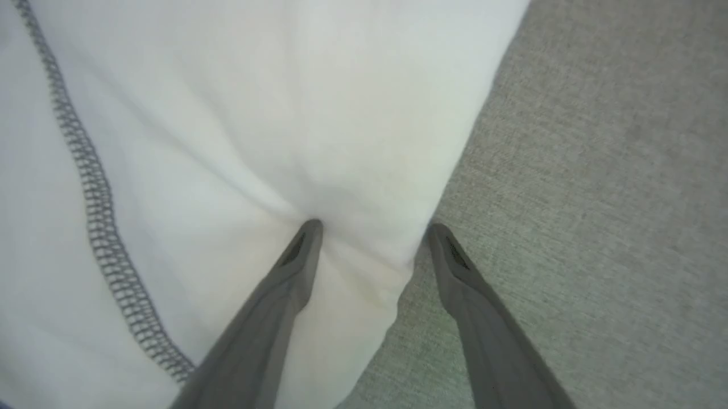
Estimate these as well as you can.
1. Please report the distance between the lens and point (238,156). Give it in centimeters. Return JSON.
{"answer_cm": 10.1}
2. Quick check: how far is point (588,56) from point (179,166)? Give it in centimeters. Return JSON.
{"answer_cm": 15.2}
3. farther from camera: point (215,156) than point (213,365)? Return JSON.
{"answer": true}
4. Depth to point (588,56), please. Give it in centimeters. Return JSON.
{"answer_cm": 9.7}
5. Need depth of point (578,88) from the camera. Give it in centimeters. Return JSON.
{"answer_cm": 9.7}
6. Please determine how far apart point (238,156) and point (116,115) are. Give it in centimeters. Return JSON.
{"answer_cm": 4.8}
